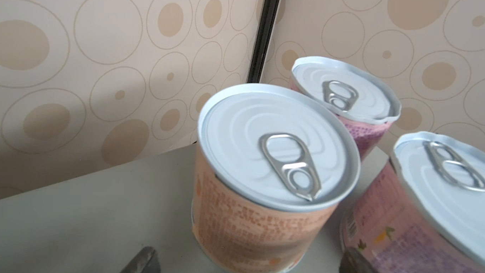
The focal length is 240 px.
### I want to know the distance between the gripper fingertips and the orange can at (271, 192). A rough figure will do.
0.03 metres.

